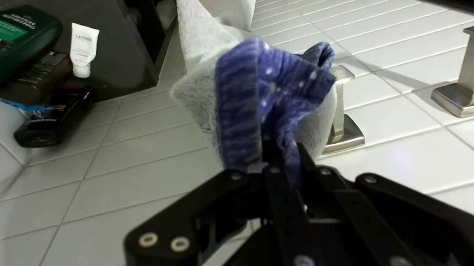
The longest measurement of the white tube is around 3.9 inches.
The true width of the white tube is 1.9 inches.
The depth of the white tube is 20.6 inches.
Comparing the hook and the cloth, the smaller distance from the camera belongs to the cloth.
